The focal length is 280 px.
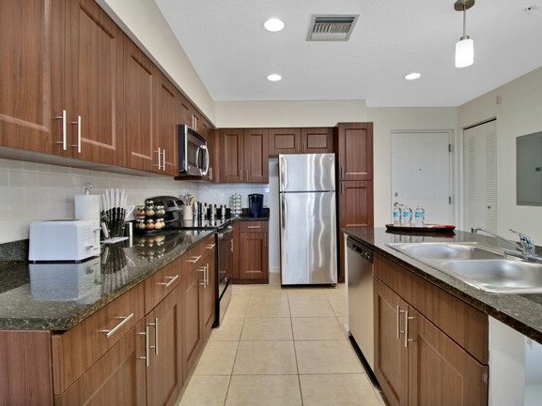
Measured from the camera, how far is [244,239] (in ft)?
12.5

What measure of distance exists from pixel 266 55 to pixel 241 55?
238 mm

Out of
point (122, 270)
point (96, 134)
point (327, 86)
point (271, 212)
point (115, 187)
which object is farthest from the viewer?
point (271, 212)

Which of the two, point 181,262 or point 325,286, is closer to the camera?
point 181,262

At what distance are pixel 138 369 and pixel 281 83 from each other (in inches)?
127

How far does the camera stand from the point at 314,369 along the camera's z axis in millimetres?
1935

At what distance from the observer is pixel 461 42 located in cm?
178

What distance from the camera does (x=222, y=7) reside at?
2.04m

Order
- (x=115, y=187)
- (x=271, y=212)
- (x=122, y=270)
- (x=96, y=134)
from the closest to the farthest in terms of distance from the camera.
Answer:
(x=122, y=270) → (x=96, y=134) → (x=115, y=187) → (x=271, y=212)

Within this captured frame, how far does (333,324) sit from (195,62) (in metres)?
2.90

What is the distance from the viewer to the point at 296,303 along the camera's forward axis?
10.4ft

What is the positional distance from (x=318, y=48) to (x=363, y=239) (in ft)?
6.07

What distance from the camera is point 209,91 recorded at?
371cm

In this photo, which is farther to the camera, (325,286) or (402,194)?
(402,194)

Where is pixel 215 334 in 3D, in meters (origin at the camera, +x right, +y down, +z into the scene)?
(-0.48, 1.14, 2.47)

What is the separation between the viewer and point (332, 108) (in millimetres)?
4030

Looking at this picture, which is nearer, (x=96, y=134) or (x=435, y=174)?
(x=96, y=134)

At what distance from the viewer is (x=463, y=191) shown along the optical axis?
14.2ft

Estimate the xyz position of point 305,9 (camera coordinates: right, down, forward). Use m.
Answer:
(0.26, -1.42, 2.07)

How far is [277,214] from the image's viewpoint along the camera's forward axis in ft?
14.5

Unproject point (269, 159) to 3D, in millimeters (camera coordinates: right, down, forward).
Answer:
(-23, -638, 4174)

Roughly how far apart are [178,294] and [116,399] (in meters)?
0.63

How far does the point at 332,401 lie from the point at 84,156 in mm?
1827
